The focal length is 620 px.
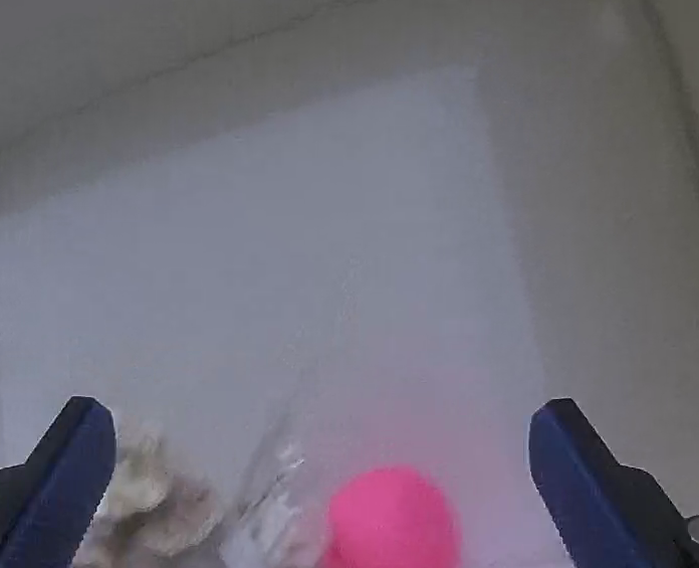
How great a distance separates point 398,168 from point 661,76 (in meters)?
0.097

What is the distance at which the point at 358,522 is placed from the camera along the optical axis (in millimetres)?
164

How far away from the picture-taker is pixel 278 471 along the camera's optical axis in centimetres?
21.2

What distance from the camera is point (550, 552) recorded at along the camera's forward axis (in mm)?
178

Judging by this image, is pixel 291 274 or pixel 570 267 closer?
pixel 570 267

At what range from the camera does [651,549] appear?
71 millimetres

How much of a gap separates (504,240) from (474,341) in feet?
0.110

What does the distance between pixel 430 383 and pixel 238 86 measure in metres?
0.136

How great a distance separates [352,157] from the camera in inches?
8.49

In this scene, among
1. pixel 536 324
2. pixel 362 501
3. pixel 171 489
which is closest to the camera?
pixel 362 501

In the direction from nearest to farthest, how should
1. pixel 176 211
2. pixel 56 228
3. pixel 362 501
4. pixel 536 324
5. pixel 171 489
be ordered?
pixel 362 501 < pixel 536 324 < pixel 171 489 < pixel 176 211 < pixel 56 228

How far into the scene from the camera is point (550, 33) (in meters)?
0.194

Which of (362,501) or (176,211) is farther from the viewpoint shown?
(176,211)

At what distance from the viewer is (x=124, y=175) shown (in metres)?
0.251

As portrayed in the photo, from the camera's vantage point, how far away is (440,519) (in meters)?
0.175

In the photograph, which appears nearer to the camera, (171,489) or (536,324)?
(536,324)

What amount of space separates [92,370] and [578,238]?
19.9 centimetres

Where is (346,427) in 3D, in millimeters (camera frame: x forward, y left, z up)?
(206, 1, -49)

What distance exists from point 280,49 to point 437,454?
0.162 m

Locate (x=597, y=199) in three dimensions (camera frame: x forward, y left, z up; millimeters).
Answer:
(186, -79, 26)

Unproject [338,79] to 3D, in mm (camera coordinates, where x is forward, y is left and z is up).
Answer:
(220, 4, 75)

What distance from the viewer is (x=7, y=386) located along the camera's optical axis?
0.877 ft

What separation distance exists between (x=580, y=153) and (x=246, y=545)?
0.174 metres
